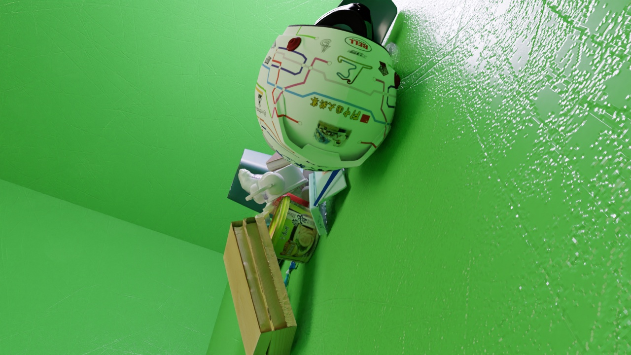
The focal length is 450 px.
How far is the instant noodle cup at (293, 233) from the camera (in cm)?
100.4
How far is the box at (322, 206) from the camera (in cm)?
95.8
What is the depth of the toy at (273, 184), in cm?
121.5
